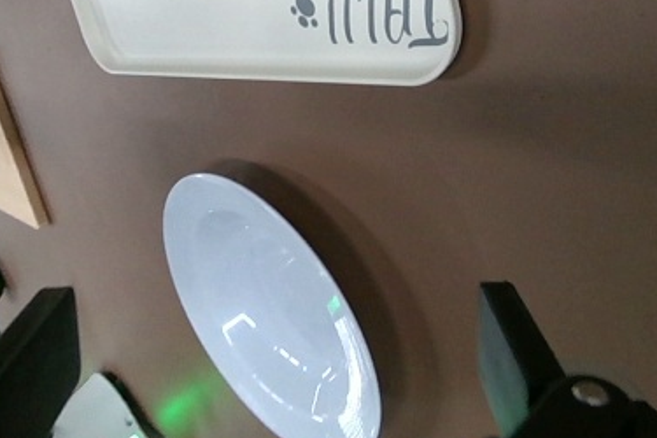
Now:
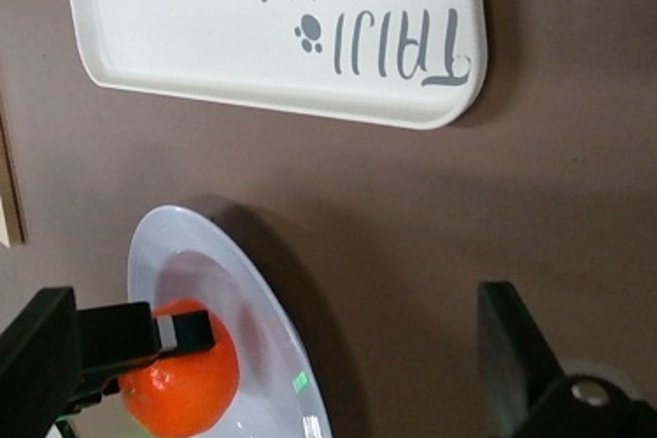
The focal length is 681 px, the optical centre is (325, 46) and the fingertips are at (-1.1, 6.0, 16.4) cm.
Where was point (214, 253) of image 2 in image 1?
[243, 209]
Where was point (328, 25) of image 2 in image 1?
[320, 2]
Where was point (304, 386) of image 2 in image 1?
[337, 309]
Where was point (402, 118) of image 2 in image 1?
[395, 77]
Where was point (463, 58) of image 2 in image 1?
[441, 22]
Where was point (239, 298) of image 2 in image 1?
[270, 244]
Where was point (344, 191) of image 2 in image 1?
[353, 142]
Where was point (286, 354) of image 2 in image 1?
[318, 285]
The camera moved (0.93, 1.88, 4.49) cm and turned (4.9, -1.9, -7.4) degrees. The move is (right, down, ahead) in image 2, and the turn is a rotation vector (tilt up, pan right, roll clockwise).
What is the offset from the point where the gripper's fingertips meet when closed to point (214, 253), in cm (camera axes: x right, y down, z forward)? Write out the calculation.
In image 1: (243, 209)
Lens distortion: small
Without the rotation = (243, 209) rotated by (-4.9, 1.9, 7.4) degrees = (240, 260)
Shift in x = 240 - 214 = 26 px
Pixels from centre = 240 - 325 = -85 px
Depth = (focal length × move right - pixels from centre × move ahead) / shift = (681 × 0.93 - (-85) × 4.49) / 26 = (633.33 - (-381.65)) / 26 = 1014.98 / 26 = 39.0 cm
Right of the camera = (x - centre x) × depth / focal length = (214 - 325) × 39.0 / 681 = -6.4 cm
Down from the camera = (y - centre y) × depth / focal length = (253 - 46) × 39.0 / 681 = 11.9 cm
Offset = (right, down, depth) - fingertips = (-6.4, 11.9, 39.0) - (-1.1, 6.0, 16.4) = (-5.3, 5.9, 22.6) cm
Between the fingers? no
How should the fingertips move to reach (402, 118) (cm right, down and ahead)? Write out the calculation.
In image 1: (395, 77)
Lens distortion: small
Without the rotation = (395, 77) rotated by (-4.9, 1.9, 7.4) degrees = (410, 146)
Shift in y = 146 - 118 = 28 px
Pixels from centre = 146 - 46 = 100 px
Depth = (focal length × move down - pixels from centre × move ahead) / shift = (681 × 1.88 - 100 × 4.49) / 28 = (1280.28 - 449) / 28 = 831.28 / 28 = 29.7 cm
Right of the camera = (x - centre x) × depth / focal length = (402 - 325) × 29.7 / 681 = 3.4 cm
Down from the camera = (y - centre y) × depth / focal length = (118 - 46) × 29.7 / 681 = 3.1 cm
Offset = (right, down, depth) - fingertips = (3.4, 3.1, 29.7) - (-1.1, 6.0, 16.4) = (4.5, -2.9, 13.3) cm
Between the fingers? no
